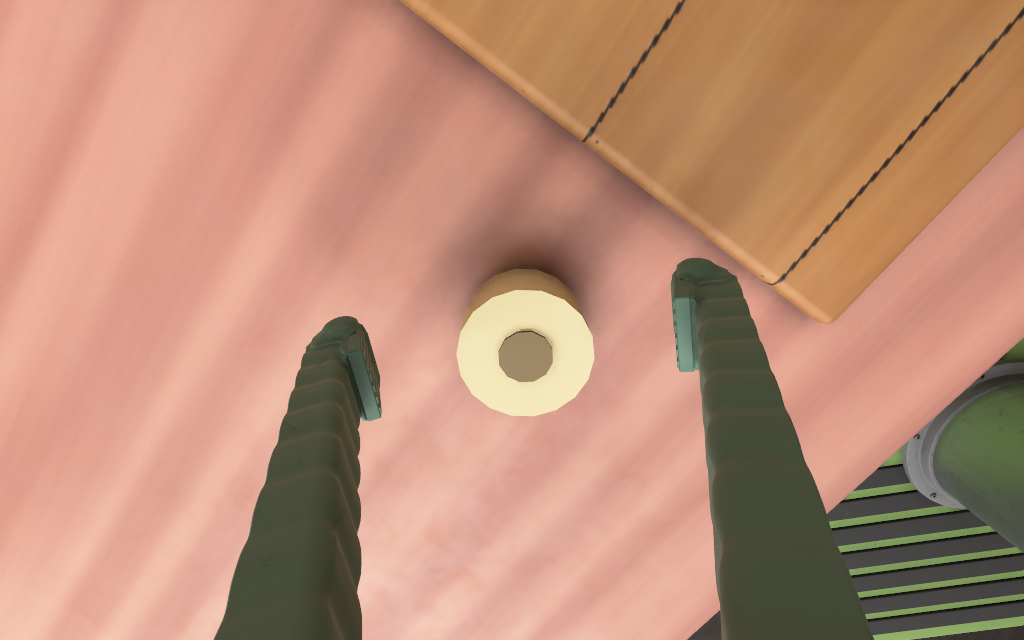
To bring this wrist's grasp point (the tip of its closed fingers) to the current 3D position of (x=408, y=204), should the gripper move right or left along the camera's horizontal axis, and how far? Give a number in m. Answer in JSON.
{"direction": "left", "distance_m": 0.061}

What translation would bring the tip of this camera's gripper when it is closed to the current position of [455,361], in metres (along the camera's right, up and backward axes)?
(-0.039, -0.022, -0.064)

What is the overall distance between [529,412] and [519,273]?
75 mm

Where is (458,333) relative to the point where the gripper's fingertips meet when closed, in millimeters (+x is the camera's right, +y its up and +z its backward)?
(-36, -5, -58)

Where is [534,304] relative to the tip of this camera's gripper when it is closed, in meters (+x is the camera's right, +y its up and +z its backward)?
(0.007, 0.011, -0.004)

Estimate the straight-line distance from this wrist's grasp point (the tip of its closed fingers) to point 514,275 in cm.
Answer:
4.1

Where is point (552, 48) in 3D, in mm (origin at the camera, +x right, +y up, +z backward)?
(19, 126, -226)

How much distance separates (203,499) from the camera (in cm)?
33.0

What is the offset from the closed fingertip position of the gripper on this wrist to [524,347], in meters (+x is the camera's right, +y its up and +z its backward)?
(0.002, -0.010, -0.009)

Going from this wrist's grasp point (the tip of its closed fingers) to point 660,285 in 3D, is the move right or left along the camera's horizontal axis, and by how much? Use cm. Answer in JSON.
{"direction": "right", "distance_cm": 8.2}

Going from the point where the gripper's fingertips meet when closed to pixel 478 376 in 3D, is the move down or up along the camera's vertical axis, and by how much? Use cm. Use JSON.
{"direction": "down", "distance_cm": 2.6}

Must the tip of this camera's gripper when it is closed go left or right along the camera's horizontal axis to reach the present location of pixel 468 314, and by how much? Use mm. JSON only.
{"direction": "left", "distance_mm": 27}

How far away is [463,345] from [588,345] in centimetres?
6.3

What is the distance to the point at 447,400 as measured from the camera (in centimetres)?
30.6

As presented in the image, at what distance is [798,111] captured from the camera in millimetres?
235

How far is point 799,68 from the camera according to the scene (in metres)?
0.229

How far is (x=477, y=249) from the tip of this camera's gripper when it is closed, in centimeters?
6.4

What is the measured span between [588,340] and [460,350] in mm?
65

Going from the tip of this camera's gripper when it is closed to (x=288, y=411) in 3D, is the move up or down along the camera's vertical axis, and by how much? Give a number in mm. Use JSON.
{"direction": "down", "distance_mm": 26}

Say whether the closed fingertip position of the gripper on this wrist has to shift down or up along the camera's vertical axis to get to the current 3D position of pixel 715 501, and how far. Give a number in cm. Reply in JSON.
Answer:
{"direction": "down", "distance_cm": 3.0}
